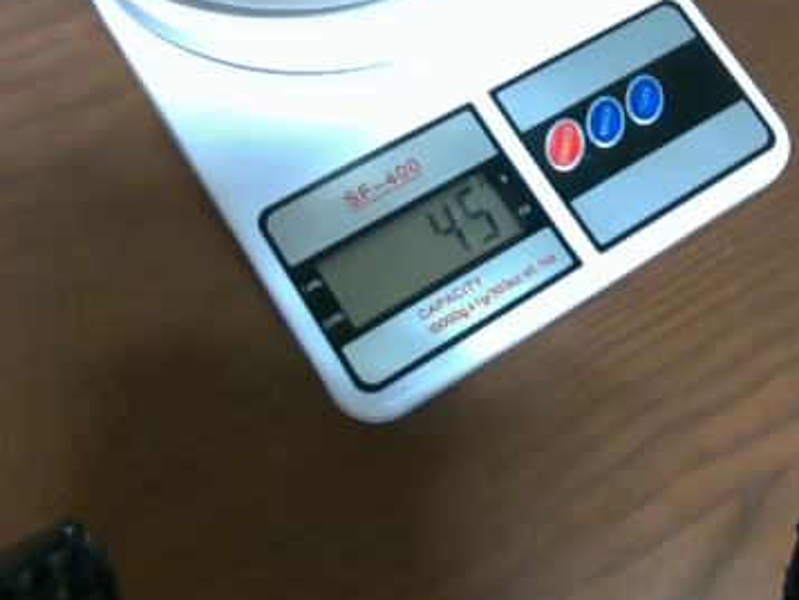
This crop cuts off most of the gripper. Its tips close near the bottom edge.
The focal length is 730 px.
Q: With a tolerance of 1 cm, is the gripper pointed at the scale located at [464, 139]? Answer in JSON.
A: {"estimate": false}
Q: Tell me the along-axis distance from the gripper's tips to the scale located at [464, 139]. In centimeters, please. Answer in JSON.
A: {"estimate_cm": 12.8}
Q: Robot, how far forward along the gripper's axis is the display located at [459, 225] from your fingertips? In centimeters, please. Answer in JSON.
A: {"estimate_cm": 11.2}
